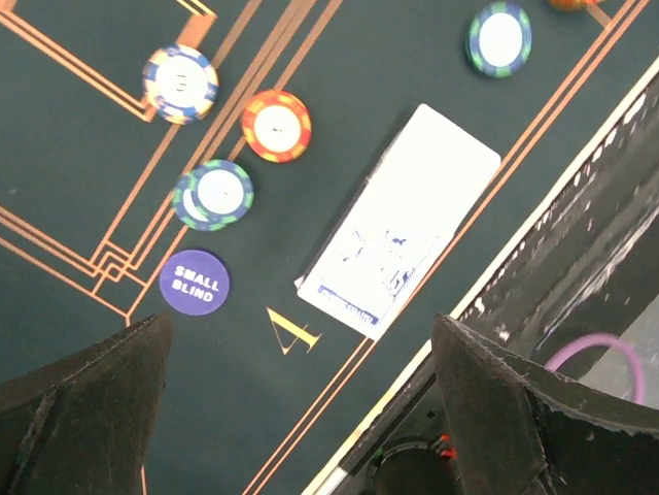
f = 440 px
Estimate the distance that separates the point at (497, 198) and the point at (495, 222). (in millimeters)
Answer: 17mm
need distance the point at (491, 208) to the point at (590, 95)
(in millimeters)
Answer: 97mm
From the camera, how far is the point at (590, 95) in millimeters?
Answer: 295mm
